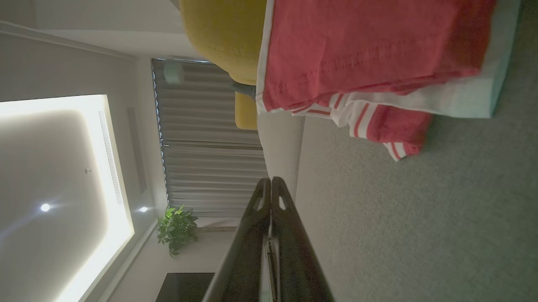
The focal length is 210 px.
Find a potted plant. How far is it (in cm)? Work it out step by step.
Pixel: (176, 225)
Edge pixels: (158, 241), (193, 216)
Size in the image = √((193 − 158)² + (241 − 216)²) = 43 px
Physical size ≈ 70.9 cm
Depth = focal length × physical size / size in the image = 210 × 70.9 / 43 = 346.3 cm
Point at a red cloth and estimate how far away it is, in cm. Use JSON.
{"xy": [352, 45], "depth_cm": 11.1}
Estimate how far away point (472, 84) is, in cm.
9.7
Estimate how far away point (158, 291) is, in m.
2.74
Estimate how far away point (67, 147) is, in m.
2.17
